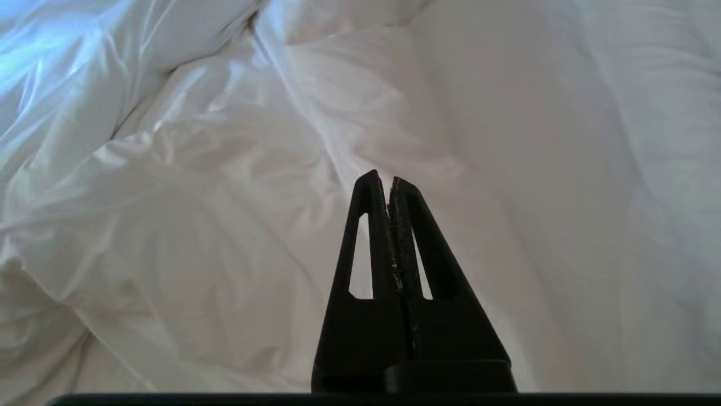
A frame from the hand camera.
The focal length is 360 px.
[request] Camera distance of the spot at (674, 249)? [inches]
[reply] About 16.0 inches
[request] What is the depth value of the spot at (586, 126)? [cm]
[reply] About 54.2 centimetres
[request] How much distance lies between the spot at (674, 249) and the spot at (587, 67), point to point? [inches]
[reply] About 13.0 inches
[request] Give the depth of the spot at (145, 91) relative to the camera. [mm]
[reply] About 495 millimetres
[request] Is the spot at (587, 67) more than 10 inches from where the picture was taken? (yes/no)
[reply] Yes
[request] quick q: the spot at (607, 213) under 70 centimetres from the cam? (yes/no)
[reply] Yes
